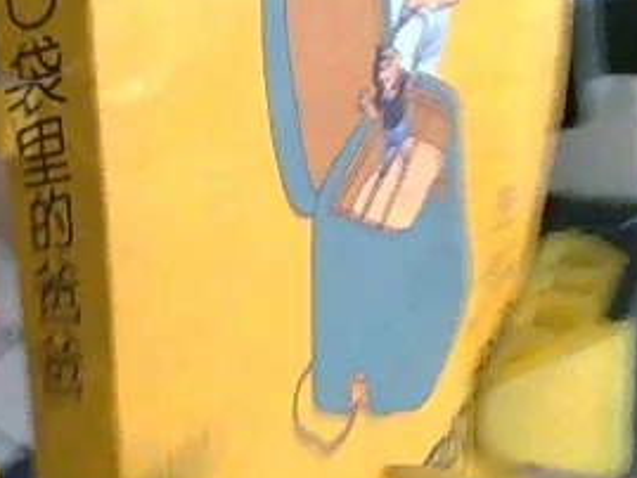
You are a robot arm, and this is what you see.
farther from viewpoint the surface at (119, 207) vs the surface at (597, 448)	the surface at (597, 448)
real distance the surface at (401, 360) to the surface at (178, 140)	73 millimetres
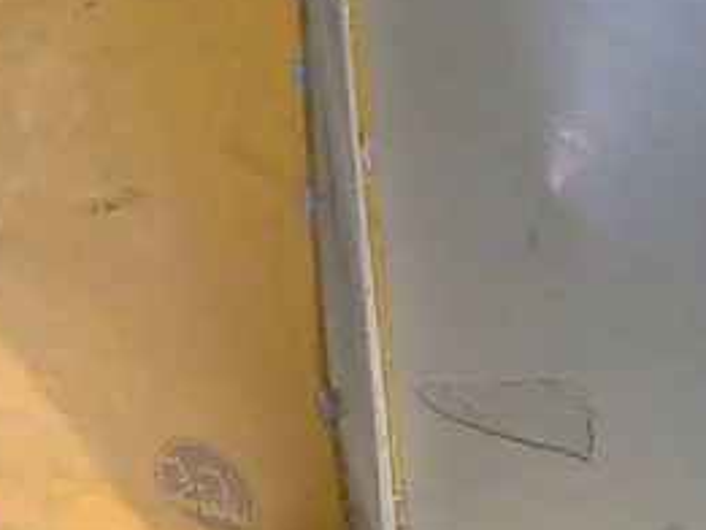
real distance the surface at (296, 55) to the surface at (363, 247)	15 millimetres
